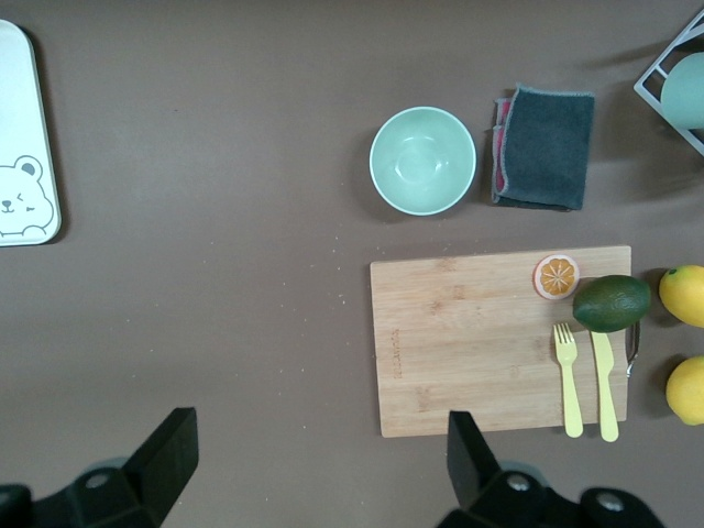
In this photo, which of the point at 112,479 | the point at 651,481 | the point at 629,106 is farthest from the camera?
the point at 651,481

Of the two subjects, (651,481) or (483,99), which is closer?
(483,99)

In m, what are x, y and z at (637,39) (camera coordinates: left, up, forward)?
(-0.337, 0.270, 0.503)

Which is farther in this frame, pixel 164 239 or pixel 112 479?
pixel 164 239

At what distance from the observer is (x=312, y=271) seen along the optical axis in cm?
54.7

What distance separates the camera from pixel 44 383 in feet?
1.89

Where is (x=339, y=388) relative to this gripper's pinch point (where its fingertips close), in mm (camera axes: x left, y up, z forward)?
(10, -105, 406)

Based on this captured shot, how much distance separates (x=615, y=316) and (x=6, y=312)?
762 millimetres

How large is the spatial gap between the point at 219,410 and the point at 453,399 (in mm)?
316

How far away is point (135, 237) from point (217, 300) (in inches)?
5.18

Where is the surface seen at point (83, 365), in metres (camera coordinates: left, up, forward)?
(0.367, -0.135, 0.570)

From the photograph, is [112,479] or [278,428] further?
[278,428]

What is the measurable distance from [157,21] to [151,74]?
6.2cm

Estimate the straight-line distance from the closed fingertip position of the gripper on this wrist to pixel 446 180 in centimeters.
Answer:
39.6

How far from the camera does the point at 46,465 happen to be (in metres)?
0.59

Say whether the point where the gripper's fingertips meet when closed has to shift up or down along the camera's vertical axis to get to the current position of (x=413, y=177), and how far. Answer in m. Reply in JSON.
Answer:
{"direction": "up", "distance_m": 0.167}

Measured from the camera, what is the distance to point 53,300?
0.56m

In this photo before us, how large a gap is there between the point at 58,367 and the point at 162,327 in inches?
6.19

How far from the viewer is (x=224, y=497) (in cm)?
59.7

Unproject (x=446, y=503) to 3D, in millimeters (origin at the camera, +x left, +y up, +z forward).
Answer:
(-128, -333, 592)

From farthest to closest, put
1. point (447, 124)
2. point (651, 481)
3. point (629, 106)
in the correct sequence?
point (651, 481) → point (629, 106) → point (447, 124)

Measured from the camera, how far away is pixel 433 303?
53.9 centimetres

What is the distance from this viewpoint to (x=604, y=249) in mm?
526

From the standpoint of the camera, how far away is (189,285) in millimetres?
552

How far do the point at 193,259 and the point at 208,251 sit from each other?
23 mm

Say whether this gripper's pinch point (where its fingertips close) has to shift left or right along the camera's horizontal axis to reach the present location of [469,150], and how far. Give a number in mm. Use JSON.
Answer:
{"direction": "right", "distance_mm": 139}

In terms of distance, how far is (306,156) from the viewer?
1.728 ft
